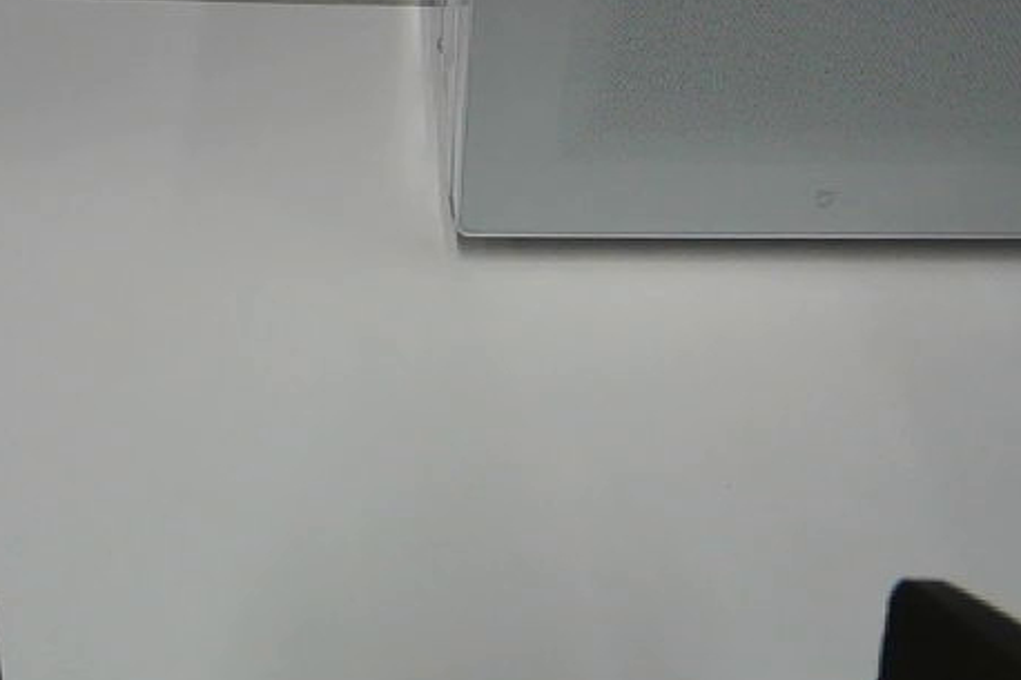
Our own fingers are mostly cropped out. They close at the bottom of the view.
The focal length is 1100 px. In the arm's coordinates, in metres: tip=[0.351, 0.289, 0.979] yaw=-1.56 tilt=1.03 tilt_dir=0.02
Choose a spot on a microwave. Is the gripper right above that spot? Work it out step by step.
Microwave: at (681, 65)
Where the gripper would land: below the picture
Error right in the picture: about 0.098 m
Error up in the picture: about 0.330 m
Picture right, in the arm's axes = (cos(yaw), sin(yaw)) = (cos(-1.56), sin(-1.56)) = (0.011, -1.000)
Picture up, in the arm's axes = (-sin(yaw), cos(yaw)) = (1.000, 0.011)
Move = error right * picture right + error up * picture up = 0.098 * (0.011, -1.000) + 0.330 * (1.000, 0.011) = (0.331, -0.094) m
Target = tip + move = (0.351, 0.289) + (0.331, -0.094) = (0.682, 0.195) m
Distance to move = sqrt(0.331^2 + (-0.094)^2) = 0.344 m
Lined up (within 0.02 m)? 0.344 >= 0.02, so no
